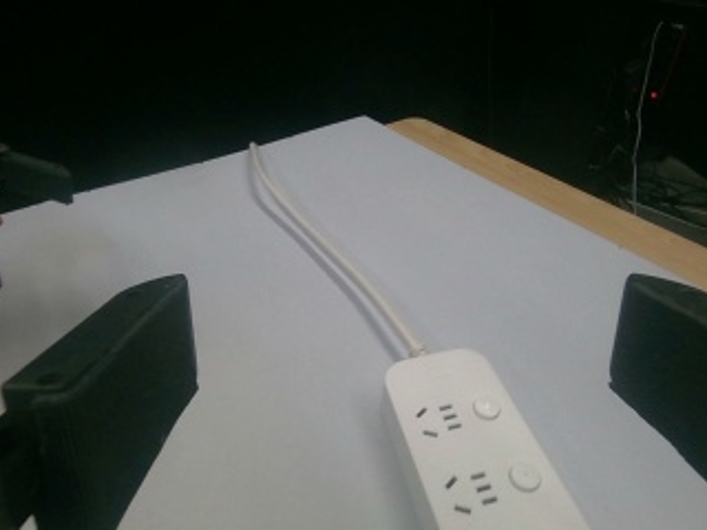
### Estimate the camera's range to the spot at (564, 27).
156.7 centimeters

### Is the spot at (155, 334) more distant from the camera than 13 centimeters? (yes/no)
no

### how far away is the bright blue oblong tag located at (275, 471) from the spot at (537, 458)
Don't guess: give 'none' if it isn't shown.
none

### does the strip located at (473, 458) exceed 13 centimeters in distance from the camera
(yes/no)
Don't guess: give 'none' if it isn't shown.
yes

